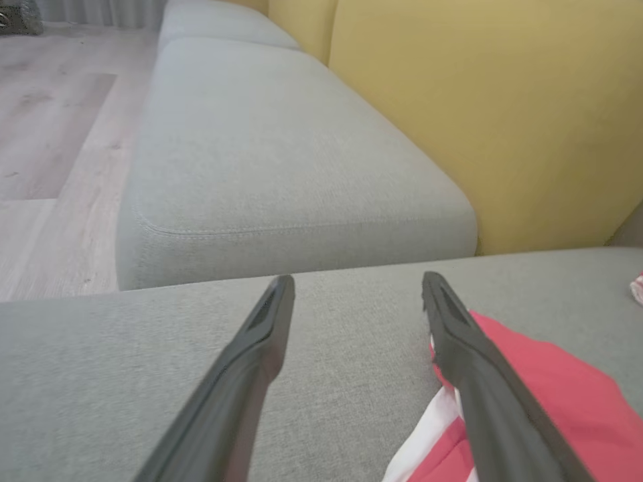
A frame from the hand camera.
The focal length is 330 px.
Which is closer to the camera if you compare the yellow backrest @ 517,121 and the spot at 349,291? the spot at 349,291
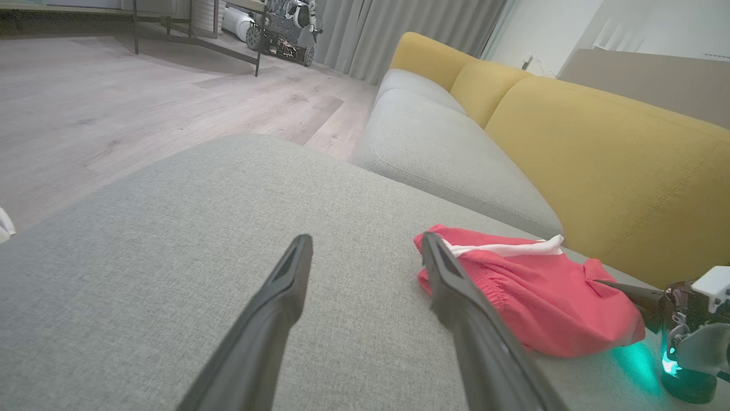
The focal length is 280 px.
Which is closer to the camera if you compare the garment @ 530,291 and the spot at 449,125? the garment @ 530,291
